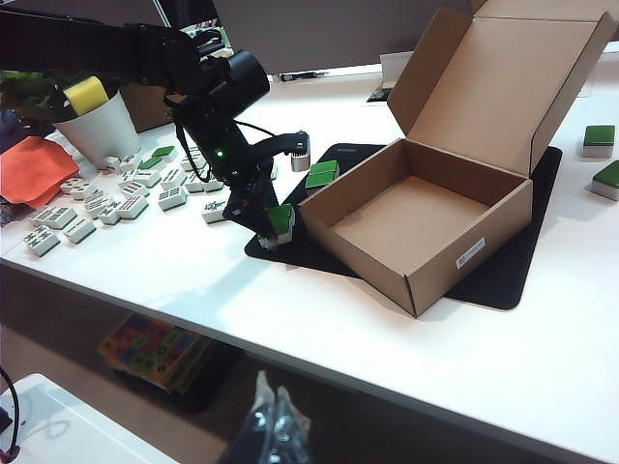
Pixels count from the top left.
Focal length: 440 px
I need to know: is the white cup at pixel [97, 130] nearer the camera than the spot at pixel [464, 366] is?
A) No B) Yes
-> A)
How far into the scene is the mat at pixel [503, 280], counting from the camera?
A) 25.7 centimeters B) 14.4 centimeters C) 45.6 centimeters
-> C)
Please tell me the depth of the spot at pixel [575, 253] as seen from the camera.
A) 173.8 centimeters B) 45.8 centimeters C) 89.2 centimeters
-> B)
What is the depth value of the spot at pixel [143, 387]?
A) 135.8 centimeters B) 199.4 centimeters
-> A)
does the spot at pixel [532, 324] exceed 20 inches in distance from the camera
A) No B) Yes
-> A)
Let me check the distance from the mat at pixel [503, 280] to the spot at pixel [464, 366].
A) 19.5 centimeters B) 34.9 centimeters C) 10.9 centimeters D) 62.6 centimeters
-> C)
